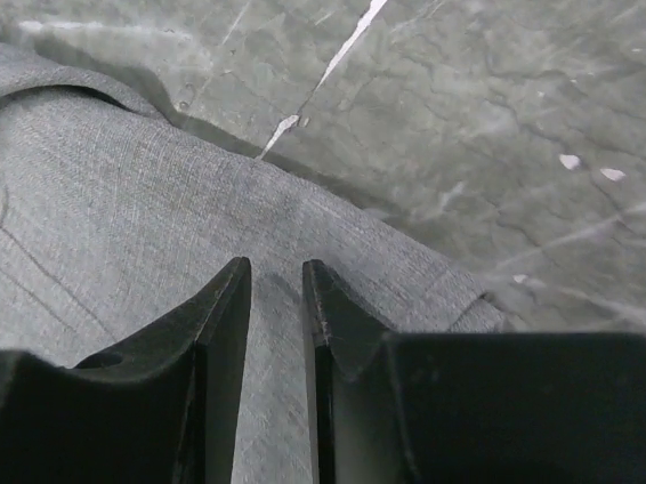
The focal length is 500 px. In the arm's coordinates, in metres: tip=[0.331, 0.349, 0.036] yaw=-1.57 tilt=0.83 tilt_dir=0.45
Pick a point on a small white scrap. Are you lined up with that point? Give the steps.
Small white scrap: at (570, 161)
Spot straight below the gripper: (290, 262)
Offset right in the picture: about 0.077 m
Offset up in the picture: about 0.034 m
Picture right, in the arm's axes = (cos(yaw), sin(yaw)) = (cos(-1.57), sin(-1.57)) = (0.001, -1.000)
Picture up, in the arm's axes = (-sin(yaw), cos(yaw)) = (1.000, 0.001)
Move = offset right * picture right + offset up * picture up = 0.077 * (0.001, -1.000) + 0.034 * (1.000, 0.001) = (0.034, -0.077) m
Target = tip + move = (0.331, 0.349) + (0.034, -0.077) = (0.365, 0.272) m
Length of the move = sqrt(0.034^2 + (-0.077)^2) = 0.084 m
Lined up (within 0.02 m)? 0.084 >= 0.02, so no
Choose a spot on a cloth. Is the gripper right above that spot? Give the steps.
Cloth: at (79, 212)
Spot straight below the gripper: (290, 262)
Offset right in the picture: about -0.088 m
Offset up in the picture: about 0.011 m
Picture right, in the arm's axes = (cos(yaw), sin(yaw)) = (cos(-1.57), sin(-1.57)) = (0.001, -1.000)
Picture up, in the arm's axes = (-sin(yaw), cos(yaw)) = (1.000, 0.001)
Move = offset right * picture right + offset up * picture up = -0.088 * (0.001, -1.000) + 0.011 * (1.000, 0.001) = (0.011, 0.088) m
Target = tip + move = (0.331, 0.349) + (0.011, 0.088) = (0.342, 0.437) m
Length of the move = sqrt(0.011^2 + 0.088^2) = 0.089 m
Lined up (within 0.02 m)? 0.089 >= 0.02, so no
